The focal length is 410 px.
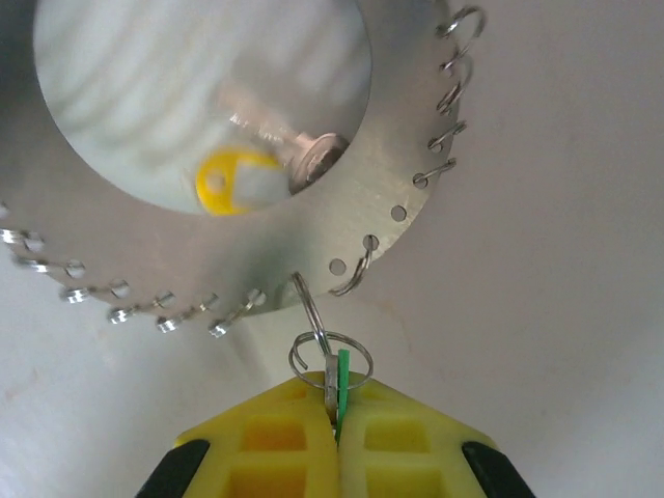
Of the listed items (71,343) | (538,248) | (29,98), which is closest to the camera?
(29,98)

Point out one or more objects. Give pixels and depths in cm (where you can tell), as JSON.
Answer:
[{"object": "green-tagged key", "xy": [342, 371], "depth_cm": 7.8}, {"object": "keyring", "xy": [313, 315]}]

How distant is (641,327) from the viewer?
171 mm

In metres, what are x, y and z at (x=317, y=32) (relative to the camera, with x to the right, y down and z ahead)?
(-0.004, -0.067, 0.125)

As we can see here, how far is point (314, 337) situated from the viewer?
144mm

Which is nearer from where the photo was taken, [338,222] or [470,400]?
[338,222]

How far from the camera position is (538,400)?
0.169 metres

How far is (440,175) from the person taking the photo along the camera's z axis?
12.9 centimetres

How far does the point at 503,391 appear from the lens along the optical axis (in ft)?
0.542

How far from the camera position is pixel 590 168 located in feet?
0.496

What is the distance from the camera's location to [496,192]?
147mm

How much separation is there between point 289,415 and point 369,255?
6.5 centimetres

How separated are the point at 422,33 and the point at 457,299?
9.1 centimetres

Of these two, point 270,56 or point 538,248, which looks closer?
point 270,56

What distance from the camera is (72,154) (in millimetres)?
112

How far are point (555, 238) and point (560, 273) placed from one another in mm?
15

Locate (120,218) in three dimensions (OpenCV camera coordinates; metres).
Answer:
(-0.059, -0.009, 0.114)

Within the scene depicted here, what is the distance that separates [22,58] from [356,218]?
0.102m
